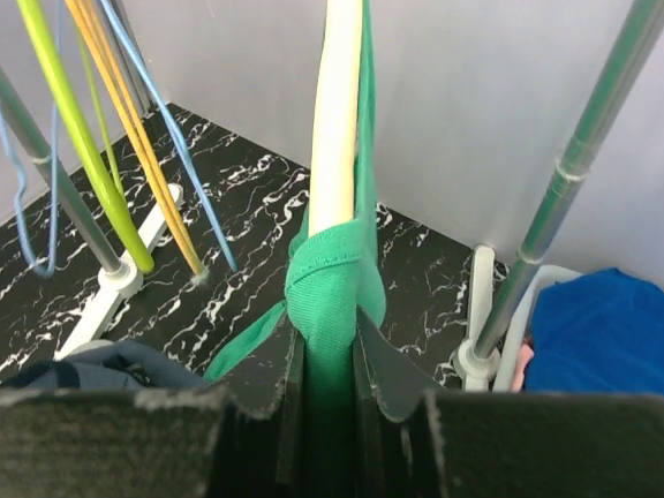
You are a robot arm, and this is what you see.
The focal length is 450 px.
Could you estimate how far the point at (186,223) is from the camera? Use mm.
approximately 750 mm
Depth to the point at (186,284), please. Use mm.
approximately 681 mm
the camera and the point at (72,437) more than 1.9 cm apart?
yep
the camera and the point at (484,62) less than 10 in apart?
nope
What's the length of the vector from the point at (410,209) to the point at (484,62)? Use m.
approximately 0.288 m
